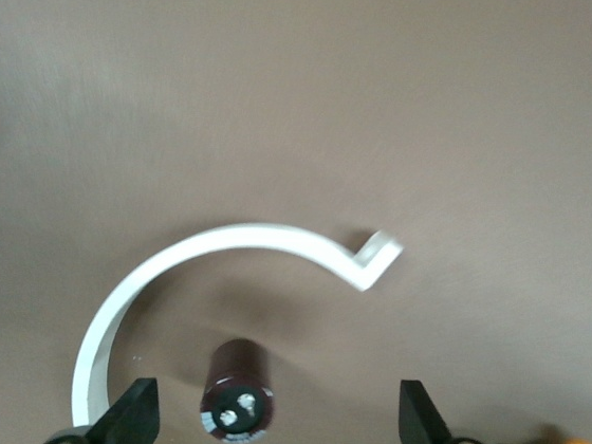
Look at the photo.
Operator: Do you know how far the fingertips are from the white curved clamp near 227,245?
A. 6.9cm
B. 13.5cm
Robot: A
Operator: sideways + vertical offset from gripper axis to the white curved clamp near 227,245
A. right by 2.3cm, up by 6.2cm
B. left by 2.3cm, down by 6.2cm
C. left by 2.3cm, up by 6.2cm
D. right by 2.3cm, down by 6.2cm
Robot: C
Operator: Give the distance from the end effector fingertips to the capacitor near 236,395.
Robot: 1.8cm
